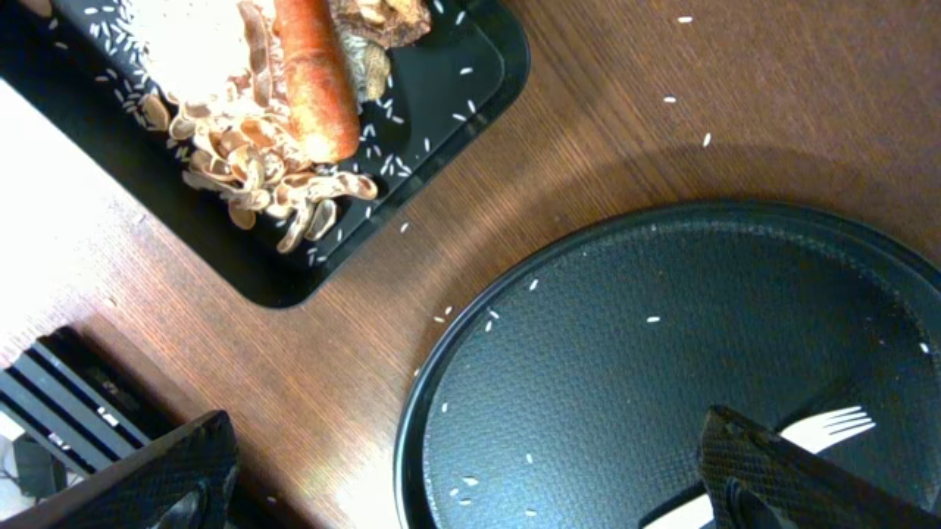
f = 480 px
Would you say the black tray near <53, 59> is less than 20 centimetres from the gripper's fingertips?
no

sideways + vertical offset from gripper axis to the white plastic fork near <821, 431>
right 21.7 centimetres; down 14.9 centimetres

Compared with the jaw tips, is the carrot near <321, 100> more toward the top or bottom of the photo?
top

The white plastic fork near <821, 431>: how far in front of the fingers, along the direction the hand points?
~14.8 centimetres

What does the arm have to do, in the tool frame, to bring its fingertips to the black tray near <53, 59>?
left 22.4 centimetres; up 6.0 centimetres; forward 20.4 centimetres

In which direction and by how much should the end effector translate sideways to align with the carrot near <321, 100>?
left 6.9 centimetres

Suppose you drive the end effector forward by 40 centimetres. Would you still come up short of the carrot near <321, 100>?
no

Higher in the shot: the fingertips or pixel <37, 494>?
the fingertips

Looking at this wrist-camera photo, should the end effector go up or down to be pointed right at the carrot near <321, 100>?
up

